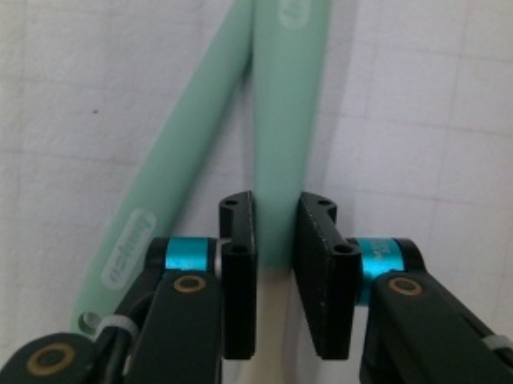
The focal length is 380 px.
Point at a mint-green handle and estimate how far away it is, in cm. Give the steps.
Pixel: (149, 212)
Edge pixels: (94, 311), (252, 21)
Span in pixels = sqrt((252 - 94)^2 + (311 - 21)^2) = 330 px
True span: about 8.5 cm
Depth = focal length * true span / span in pixels = 380 * 8.5 / 330 = 9.8 cm
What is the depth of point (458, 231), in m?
0.11
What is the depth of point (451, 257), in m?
0.11
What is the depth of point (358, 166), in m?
0.11
